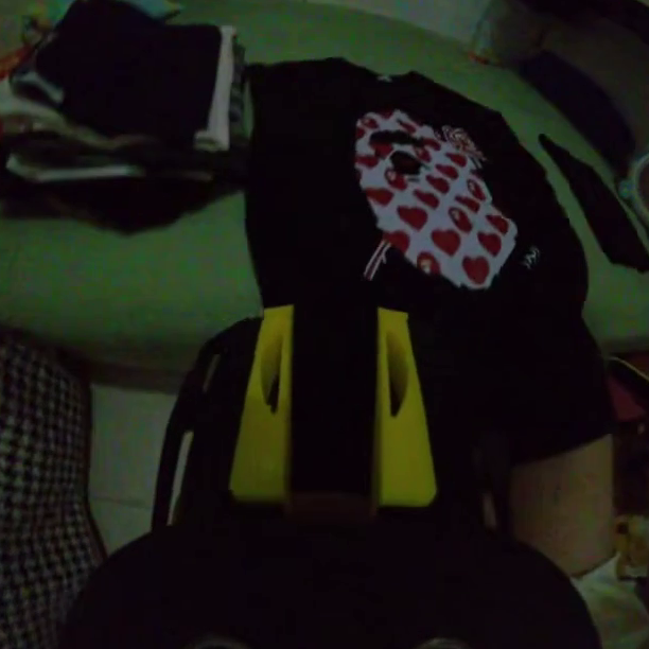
What is the depth value of the spot at 555,208?
A: 0.363 m
B: 0.913 m
C: 0.576 m
C

Can you estimate how far the spot at 555,208 is from the spot at 159,356?
A: 1.597 m
B: 0.938 m
B

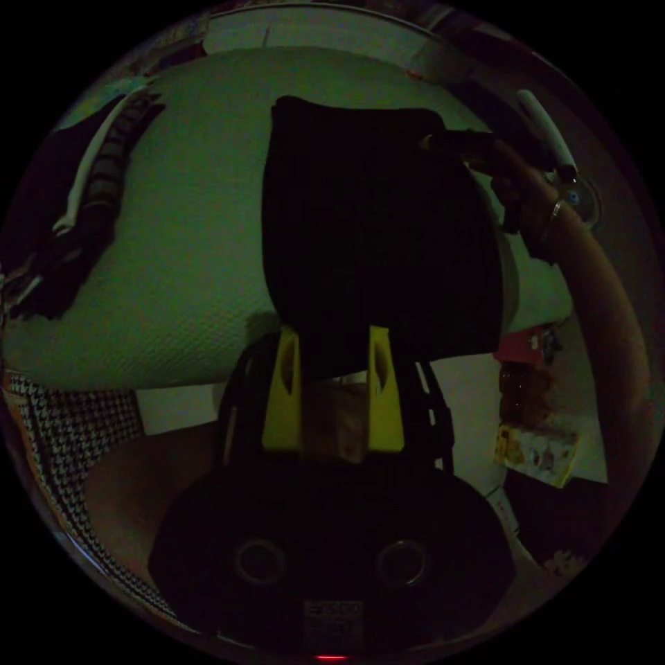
What is the depth value of the spot at 202,417?
A: 0.728 m
B: 0.164 m
C: 0.345 m
D: 0.078 m
A

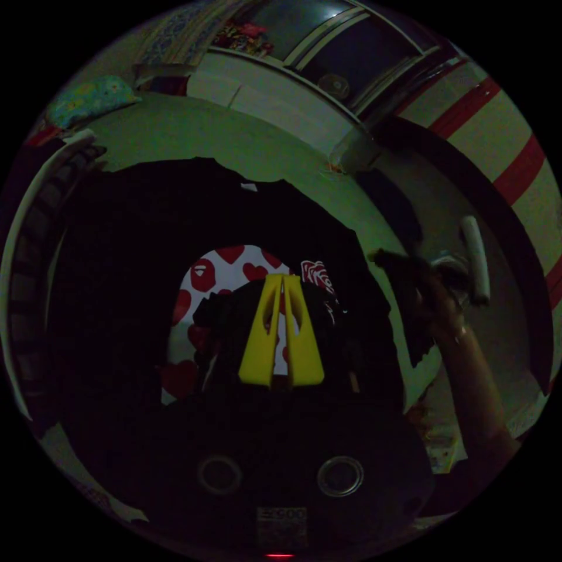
What is the depth value of the spot at 234,249?
A: 0.304 m
B: 0.436 m
C: 0.626 m
D: 0.899 m
A

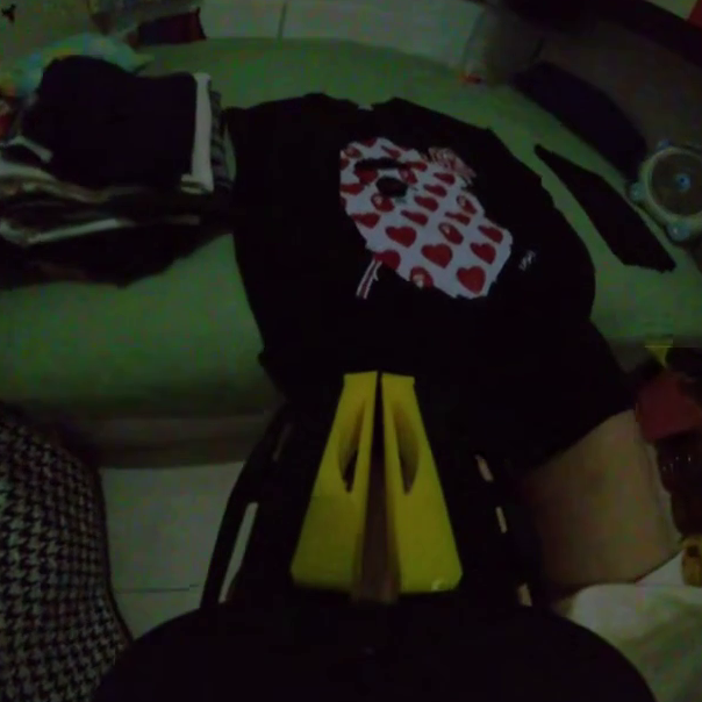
What is the depth value of the spot at 237,257?
A: 0.108 m
B: 0.238 m
C: 0.520 m
C

